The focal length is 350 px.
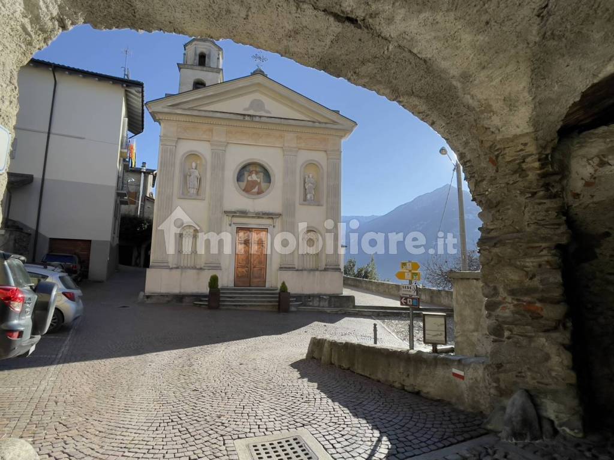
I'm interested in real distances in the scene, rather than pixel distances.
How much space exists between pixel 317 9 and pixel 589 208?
304cm

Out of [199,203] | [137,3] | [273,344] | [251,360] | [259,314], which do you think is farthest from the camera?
[199,203]

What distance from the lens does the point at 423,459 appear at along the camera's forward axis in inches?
113

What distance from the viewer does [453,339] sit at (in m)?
9.77

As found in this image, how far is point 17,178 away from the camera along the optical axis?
56.6ft

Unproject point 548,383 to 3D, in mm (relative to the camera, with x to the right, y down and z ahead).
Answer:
(2127, 1347, 3109)

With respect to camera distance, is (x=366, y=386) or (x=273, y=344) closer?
(x=366, y=386)

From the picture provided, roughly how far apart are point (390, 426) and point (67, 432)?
311 cm

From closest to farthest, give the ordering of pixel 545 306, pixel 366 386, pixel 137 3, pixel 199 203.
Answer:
pixel 137 3, pixel 545 306, pixel 366 386, pixel 199 203

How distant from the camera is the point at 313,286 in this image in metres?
16.6

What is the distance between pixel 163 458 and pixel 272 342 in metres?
6.10

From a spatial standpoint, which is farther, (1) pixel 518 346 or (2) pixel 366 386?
(2) pixel 366 386

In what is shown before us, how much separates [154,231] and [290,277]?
6404 millimetres

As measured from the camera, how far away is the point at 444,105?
3697 mm

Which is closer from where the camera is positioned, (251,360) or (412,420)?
(412,420)

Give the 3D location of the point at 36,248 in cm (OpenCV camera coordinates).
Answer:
(-1348, 91, 1766)

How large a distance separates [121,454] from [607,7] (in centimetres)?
527

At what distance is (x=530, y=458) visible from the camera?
2.72 metres

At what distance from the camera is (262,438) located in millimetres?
3316

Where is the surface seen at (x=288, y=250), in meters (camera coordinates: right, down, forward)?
(-0.90, 0.99, 16.86)

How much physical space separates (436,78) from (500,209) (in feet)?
4.76

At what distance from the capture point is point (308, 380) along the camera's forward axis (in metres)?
5.34

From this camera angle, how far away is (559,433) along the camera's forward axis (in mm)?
3002
